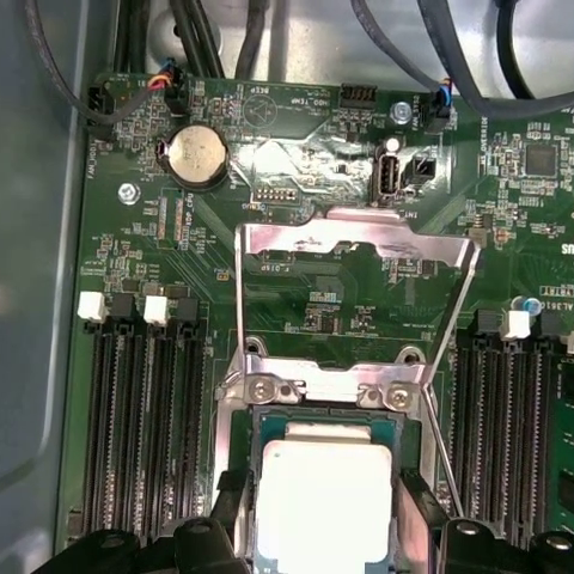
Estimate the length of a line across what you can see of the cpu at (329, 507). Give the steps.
Real size ~ 4.3 cm
Endpoints: (256, 507), (391, 507)
Size in pixels = 391 - 256 = 135 px
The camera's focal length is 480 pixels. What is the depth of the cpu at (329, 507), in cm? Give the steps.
Depth = focal length * real size / size in pixels = 480 * 4.3 / 135 = 15.3 cm
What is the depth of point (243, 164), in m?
0.168
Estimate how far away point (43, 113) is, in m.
0.143
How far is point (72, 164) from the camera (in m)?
0.161
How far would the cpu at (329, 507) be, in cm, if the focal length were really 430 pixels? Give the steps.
Depth = focal length * real size / size in pixels = 430 * 4.3 / 135 = 13.7 cm
